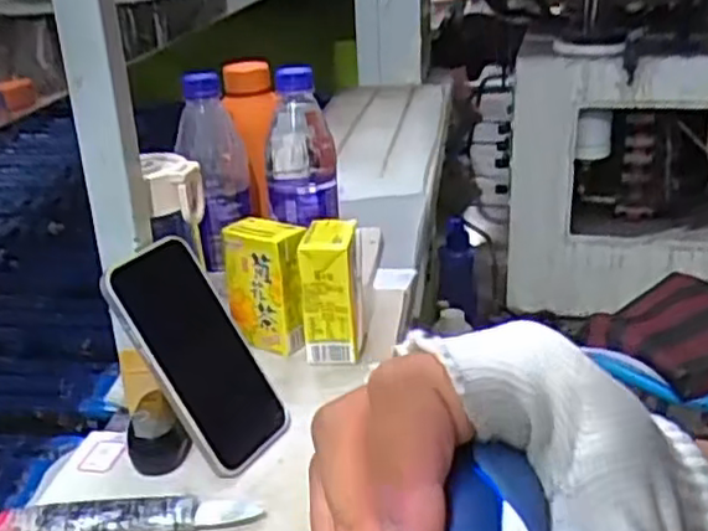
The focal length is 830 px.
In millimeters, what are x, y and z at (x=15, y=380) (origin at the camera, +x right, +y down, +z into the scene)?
(-343, 116, 832)

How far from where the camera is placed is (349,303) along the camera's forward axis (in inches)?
26.25

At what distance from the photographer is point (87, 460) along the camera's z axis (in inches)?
23.13

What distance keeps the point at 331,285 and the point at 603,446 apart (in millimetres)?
445

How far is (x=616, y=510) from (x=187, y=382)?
0.388m

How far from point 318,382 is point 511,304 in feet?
4.994

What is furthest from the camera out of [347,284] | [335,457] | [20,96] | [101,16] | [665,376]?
[665,376]

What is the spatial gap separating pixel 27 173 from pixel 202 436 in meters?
1.135

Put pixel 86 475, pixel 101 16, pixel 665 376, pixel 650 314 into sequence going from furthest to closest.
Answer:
1. pixel 650 314
2. pixel 665 376
3. pixel 86 475
4. pixel 101 16

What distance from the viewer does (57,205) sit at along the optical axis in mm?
1337

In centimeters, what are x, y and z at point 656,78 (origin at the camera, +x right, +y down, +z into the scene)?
(67.0, -41.3, 188.5)

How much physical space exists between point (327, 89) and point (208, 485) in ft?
5.694

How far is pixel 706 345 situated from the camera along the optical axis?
1104mm

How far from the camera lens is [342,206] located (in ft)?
3.526

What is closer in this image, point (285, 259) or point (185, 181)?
point (185, 181)

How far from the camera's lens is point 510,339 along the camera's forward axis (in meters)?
0.233

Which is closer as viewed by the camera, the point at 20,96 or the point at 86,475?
the point at 86,475

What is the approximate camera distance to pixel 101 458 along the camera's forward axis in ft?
1.939

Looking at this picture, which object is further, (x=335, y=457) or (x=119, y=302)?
(x=119, y=302)

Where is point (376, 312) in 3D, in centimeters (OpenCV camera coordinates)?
(2.0, 4.1, 73.9)

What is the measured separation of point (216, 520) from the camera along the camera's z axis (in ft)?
1.684

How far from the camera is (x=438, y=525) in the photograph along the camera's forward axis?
0.655 ft

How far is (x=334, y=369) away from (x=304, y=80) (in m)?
0.235
